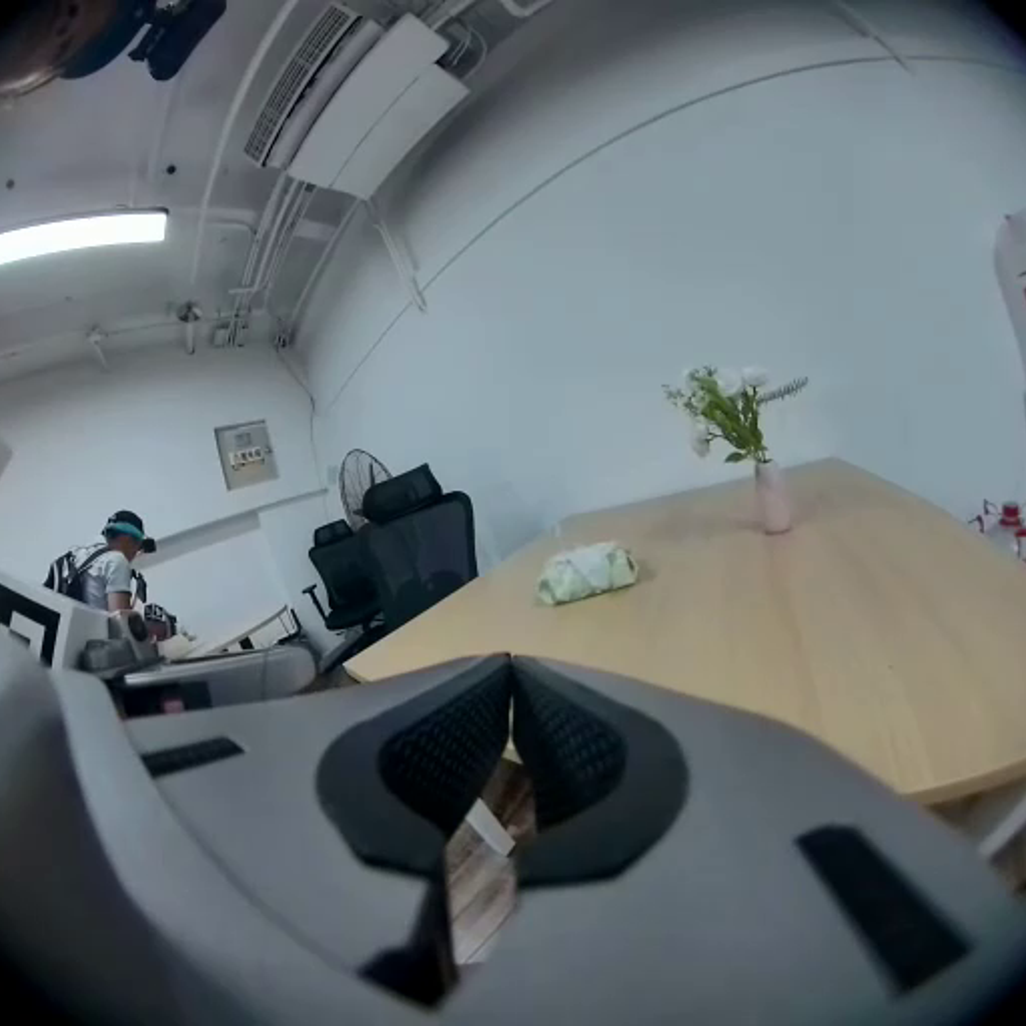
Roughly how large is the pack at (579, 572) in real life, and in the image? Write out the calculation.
Physical size: about 16.2 cm
Edge pixels: (537, 585), (632, 558)
Apparent size = sqrt((632 - 537)^2 + (585 - 558)^2) = 99 px
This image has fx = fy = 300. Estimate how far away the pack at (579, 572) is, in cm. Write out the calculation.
Depth = focal length * physical size / apparent size = 300 * 16.2 / 99 = 49.1 cm
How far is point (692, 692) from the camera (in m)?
0.23
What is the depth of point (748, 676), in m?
0.22
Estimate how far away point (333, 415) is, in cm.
224.5
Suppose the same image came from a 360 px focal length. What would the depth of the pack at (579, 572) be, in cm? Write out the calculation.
Depth = focal length * physical size / apparent size = 360 * 16.2 / 99 = 58.9 cm
